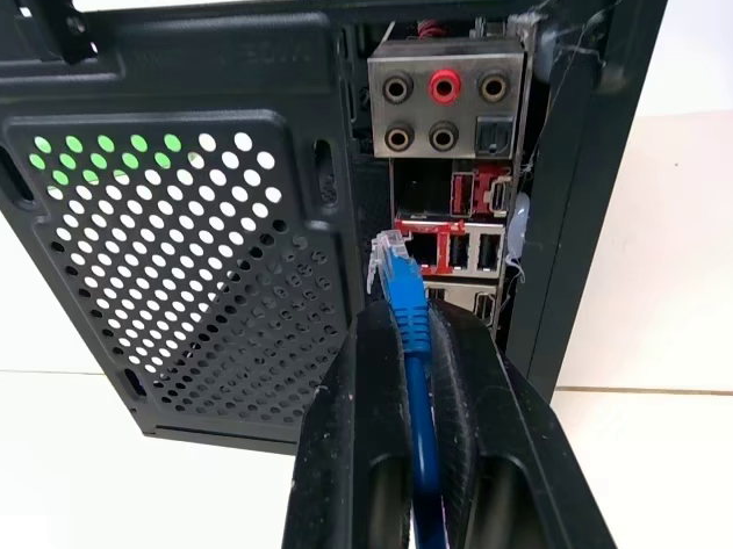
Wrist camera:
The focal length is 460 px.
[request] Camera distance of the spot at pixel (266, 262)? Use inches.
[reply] 5.9
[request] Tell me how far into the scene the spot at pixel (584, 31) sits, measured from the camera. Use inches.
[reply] 4.0
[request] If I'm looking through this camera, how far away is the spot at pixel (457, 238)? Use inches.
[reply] 5.5
